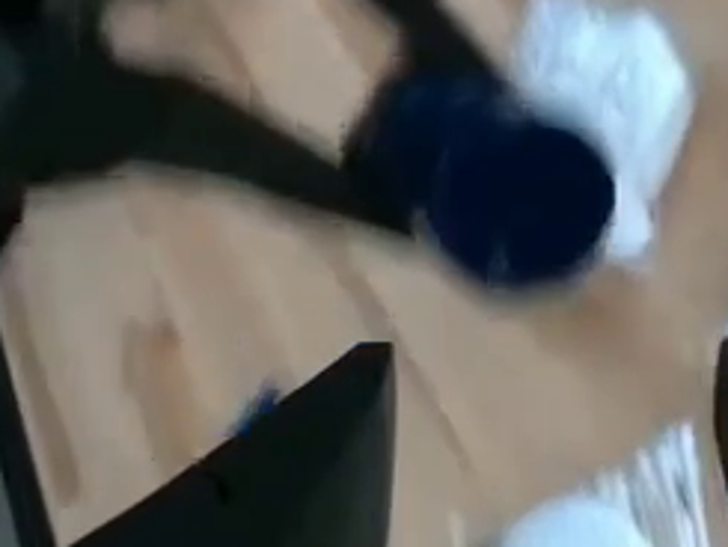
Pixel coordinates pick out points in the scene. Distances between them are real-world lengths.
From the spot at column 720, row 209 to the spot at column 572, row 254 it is twenty centimetres.
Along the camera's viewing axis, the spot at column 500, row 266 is thirteen centimetres out.
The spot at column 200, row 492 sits seven centimetres from the camera.
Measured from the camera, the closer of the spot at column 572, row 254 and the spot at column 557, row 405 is the spot at column 572, row 254.
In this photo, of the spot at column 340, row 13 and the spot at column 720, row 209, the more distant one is the spot at column 340, row 13.
